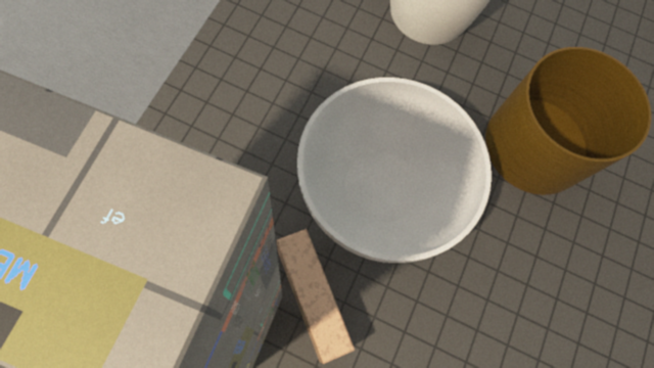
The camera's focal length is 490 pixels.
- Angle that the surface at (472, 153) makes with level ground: 78°
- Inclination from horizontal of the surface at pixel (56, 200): 0°
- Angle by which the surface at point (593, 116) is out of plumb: 1°
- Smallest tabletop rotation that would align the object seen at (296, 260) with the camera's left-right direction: 68°
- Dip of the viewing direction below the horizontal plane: 71°
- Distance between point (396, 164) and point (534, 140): 10 cm
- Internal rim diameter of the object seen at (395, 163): 12 cm
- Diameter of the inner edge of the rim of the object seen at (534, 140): 8 cm
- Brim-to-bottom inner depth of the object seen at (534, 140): 7 cm
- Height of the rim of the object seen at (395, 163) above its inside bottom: 5 cm
